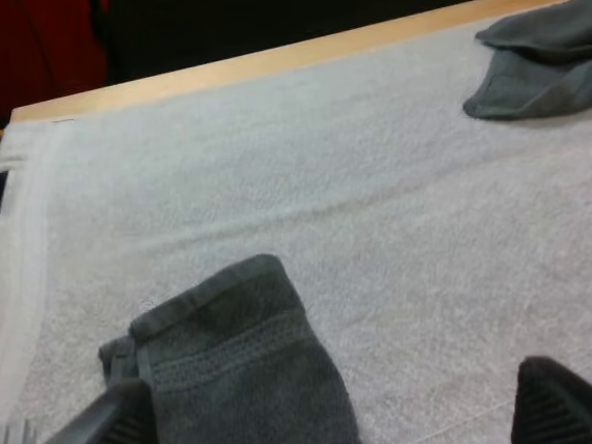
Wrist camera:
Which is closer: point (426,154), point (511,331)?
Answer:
point (511,331)
